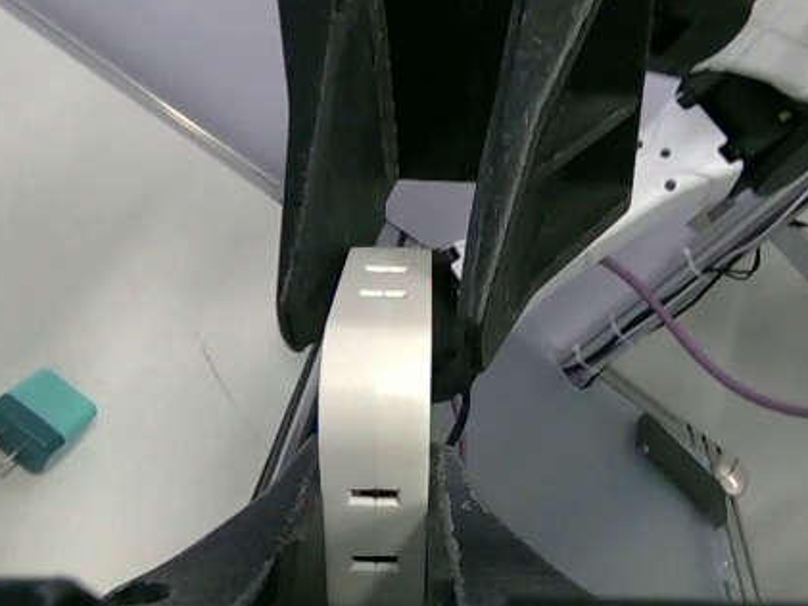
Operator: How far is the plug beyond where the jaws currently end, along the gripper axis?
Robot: 14.7 cm
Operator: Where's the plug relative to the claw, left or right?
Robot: left
